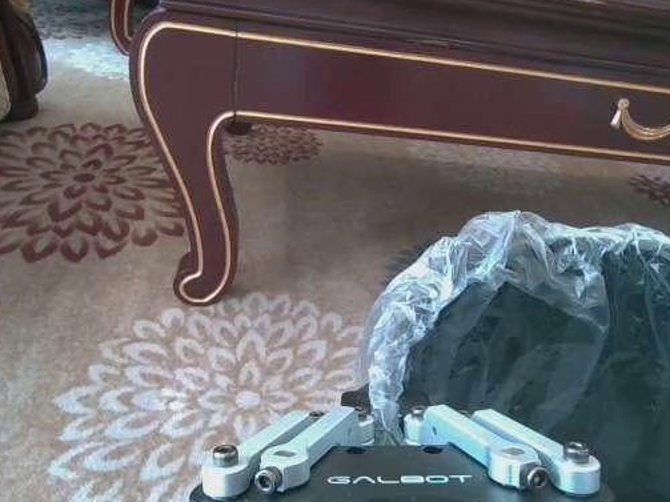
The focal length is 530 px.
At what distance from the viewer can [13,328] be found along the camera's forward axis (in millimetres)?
749

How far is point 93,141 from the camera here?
1265 mm

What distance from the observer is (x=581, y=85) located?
67.8cm

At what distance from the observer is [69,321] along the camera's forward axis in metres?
0.771

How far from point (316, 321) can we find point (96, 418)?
34.1 centimetres

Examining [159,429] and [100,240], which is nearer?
[159,429]

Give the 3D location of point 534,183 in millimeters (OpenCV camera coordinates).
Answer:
(538, -182, 1405)

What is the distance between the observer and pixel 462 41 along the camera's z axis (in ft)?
2.087

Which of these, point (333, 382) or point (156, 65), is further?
point (333, 382)

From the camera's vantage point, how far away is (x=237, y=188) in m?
1.165

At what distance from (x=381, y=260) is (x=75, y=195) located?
61.7 centimetres

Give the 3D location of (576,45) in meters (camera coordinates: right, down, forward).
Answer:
(0.296, -0.252, 0.646)

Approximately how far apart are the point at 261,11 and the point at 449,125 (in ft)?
0.889

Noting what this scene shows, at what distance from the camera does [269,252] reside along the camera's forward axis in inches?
38.58

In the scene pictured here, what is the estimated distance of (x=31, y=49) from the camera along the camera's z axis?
1.257 m

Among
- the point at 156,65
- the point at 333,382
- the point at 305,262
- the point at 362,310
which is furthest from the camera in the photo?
the point at 305,262

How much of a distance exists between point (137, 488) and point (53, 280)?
1.352 feet

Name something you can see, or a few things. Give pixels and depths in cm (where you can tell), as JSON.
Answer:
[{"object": "curved table leg", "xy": [200, 208], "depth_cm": 74.6}, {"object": "bin", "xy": [593, 354]}]
